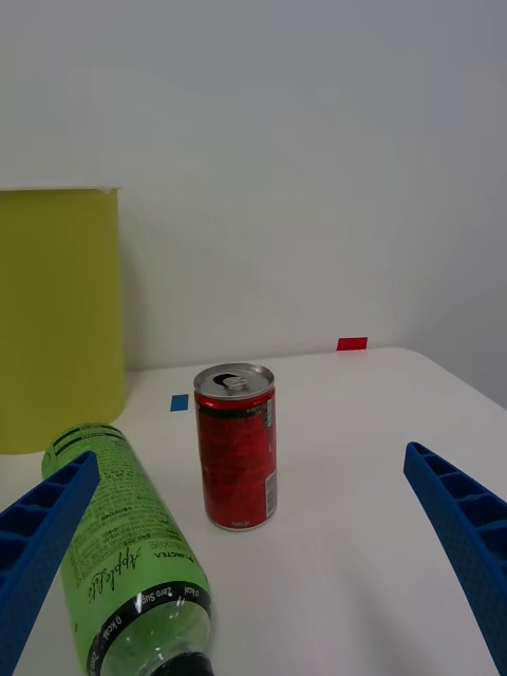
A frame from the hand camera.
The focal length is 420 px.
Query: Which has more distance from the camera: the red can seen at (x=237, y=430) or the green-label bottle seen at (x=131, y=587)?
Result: red can
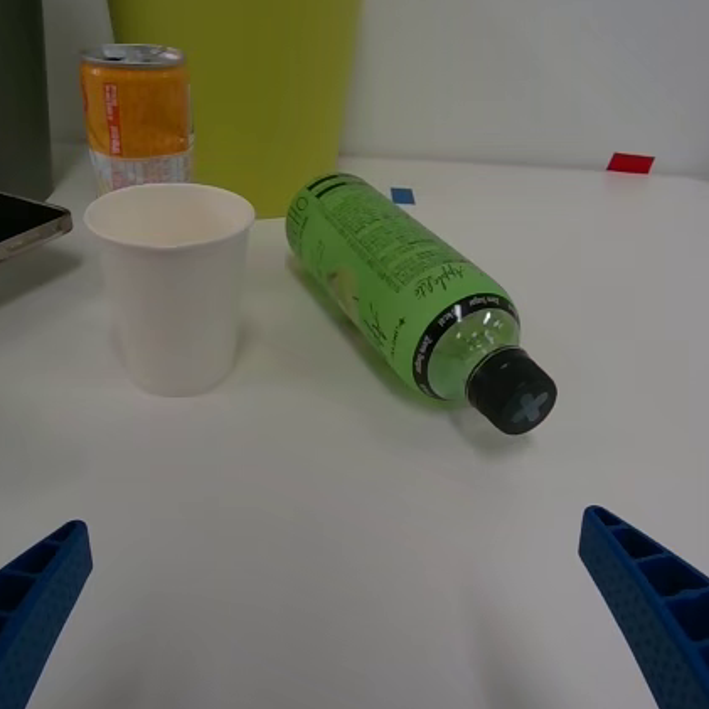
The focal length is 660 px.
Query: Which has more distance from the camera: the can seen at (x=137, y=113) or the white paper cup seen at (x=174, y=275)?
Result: can
